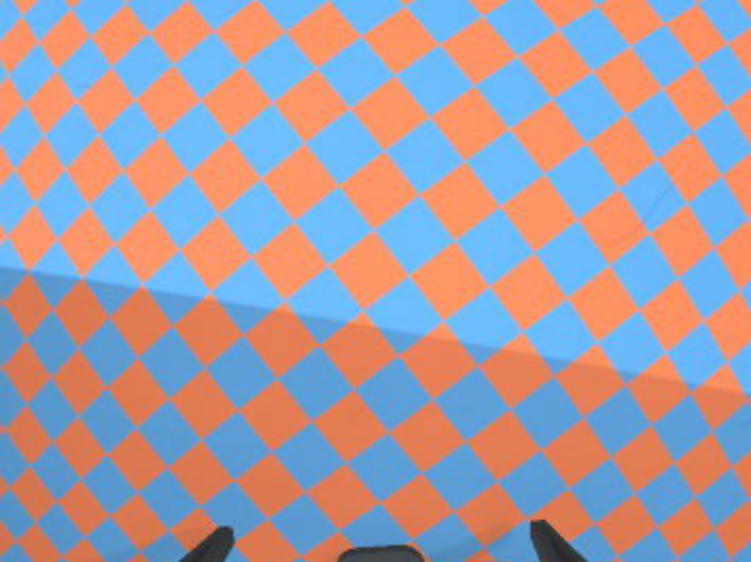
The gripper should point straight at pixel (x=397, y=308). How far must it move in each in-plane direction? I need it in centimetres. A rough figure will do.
0 centimeters to the right, 5 centimeters up
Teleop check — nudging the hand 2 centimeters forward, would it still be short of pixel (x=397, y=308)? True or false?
false
